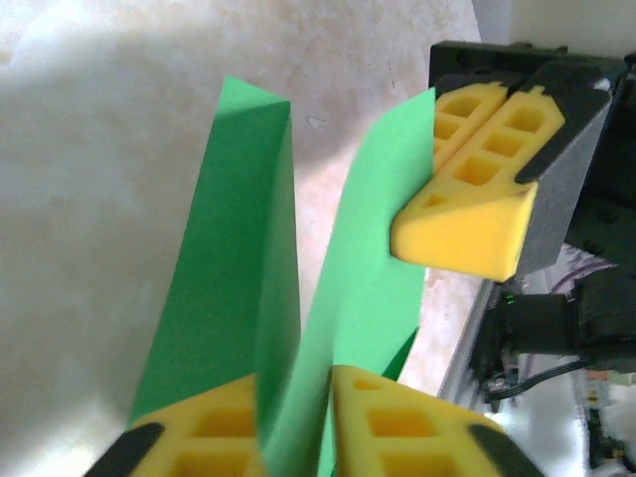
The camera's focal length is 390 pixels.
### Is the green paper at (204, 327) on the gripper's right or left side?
left

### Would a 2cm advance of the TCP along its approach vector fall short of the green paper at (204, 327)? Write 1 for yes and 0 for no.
1

